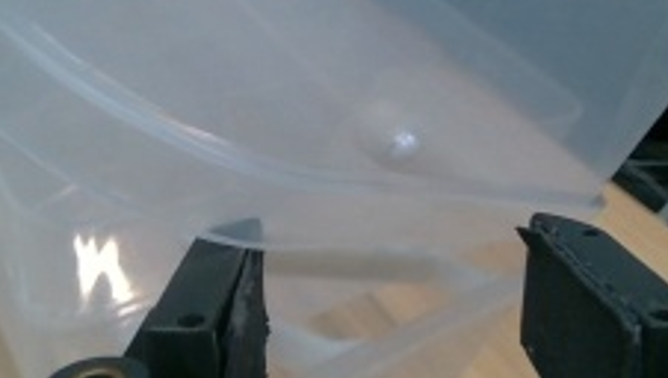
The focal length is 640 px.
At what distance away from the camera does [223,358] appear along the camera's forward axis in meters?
0.075

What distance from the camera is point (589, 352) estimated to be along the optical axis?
81 mm

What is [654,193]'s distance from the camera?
1783mm

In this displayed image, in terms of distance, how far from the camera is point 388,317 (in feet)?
0.975

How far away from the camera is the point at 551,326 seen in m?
0.093

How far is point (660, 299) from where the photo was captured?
7.6 centimetres

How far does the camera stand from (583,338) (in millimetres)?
83
